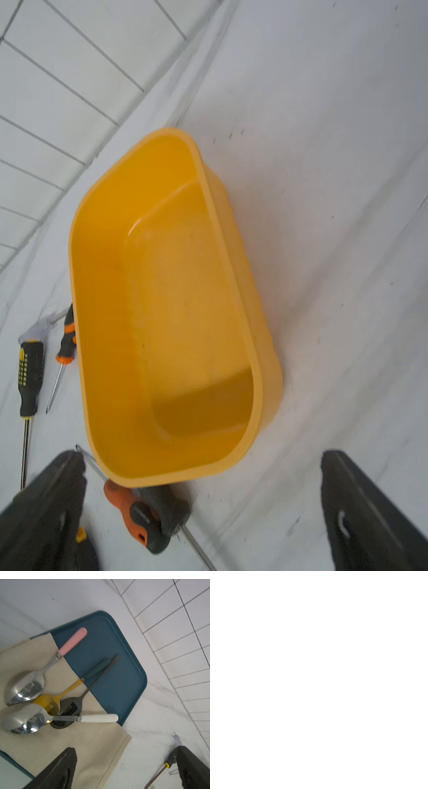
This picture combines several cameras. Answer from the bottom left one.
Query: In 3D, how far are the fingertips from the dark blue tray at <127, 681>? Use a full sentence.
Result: The dark blue tray at <127, 681> sits 10.1 in from the gripper's fingertips.
